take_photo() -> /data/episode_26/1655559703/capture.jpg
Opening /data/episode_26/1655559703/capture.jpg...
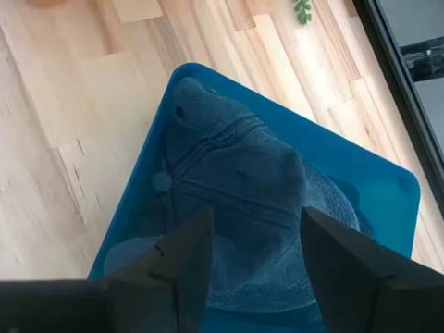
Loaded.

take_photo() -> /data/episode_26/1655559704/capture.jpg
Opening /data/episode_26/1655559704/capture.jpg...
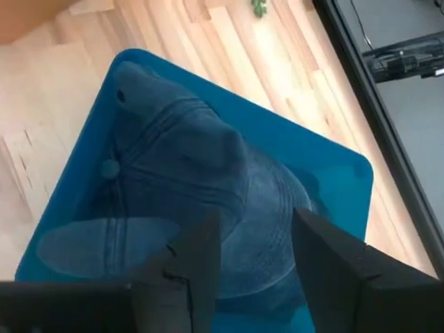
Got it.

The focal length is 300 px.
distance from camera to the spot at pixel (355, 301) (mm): 62
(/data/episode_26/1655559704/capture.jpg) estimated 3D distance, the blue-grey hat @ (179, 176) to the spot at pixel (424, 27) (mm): 2524
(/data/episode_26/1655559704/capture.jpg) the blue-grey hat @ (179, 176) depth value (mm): 236
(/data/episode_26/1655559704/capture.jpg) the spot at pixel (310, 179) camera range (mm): 314
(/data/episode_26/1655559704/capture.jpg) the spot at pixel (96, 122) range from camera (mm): 218
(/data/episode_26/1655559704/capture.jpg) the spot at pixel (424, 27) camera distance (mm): 2043
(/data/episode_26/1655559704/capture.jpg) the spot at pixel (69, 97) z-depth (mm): 269
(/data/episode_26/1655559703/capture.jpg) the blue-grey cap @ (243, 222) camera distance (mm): 221
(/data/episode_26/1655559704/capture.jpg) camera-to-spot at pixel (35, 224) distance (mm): 242
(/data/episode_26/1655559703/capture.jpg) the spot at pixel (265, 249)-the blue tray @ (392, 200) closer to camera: spot at pixel (265, 249)
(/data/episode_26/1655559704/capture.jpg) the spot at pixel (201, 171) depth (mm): 222
